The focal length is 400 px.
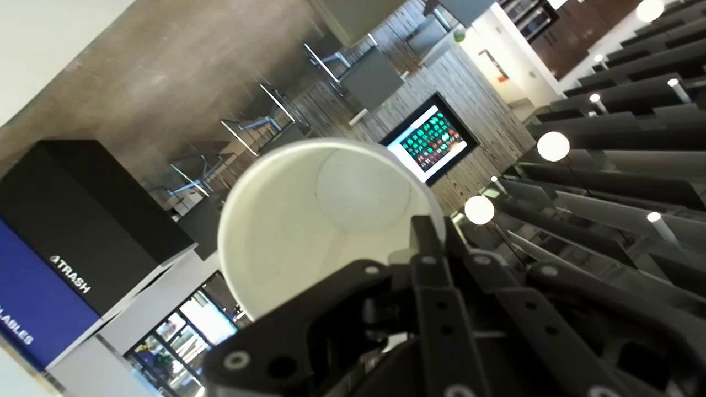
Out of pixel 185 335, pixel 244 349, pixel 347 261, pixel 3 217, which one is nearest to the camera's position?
pixel 244 349

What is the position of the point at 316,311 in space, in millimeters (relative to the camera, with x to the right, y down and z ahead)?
(-10, 28, 100)

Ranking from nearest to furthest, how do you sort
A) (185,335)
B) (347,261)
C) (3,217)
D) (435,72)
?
(347,261), (3,217), (185,335), (435,72)

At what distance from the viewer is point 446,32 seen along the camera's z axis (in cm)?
391.9

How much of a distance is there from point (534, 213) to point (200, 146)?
3301 mm

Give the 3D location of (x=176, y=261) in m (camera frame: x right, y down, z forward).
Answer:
(-0.890, 0.302, 2.001)

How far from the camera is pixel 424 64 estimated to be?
4.47 m

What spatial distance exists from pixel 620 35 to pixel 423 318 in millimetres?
6504

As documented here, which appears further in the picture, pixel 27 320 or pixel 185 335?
pixel 185 335

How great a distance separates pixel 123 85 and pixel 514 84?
14.781ft

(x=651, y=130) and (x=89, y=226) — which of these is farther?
(x=651, y=130)

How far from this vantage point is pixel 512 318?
92 mm

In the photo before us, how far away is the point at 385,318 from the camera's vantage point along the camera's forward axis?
123mm

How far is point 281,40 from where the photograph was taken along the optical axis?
2998 mm

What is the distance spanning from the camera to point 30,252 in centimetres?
176.7

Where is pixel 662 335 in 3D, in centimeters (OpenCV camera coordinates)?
(7.1, 3.2, 9.4)

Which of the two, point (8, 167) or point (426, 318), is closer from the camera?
point (426, 318)

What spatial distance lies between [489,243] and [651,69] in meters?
2.43

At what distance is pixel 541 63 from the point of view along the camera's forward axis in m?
5.08

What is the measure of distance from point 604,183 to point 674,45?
2152 mm

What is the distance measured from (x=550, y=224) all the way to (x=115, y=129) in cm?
351.5

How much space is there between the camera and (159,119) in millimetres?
2606

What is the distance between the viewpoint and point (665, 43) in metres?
4.42
